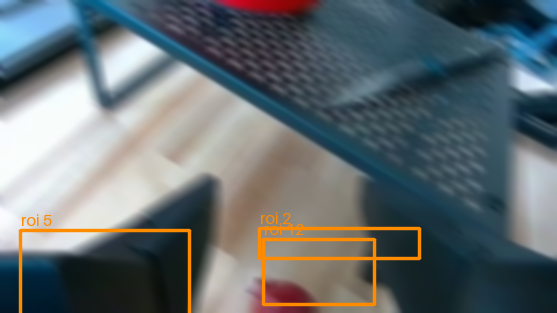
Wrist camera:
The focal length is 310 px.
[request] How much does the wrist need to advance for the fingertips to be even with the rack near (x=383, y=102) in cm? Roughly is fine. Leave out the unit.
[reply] 11
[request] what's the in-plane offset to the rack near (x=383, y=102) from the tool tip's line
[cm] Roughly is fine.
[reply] 7 right, 1 up
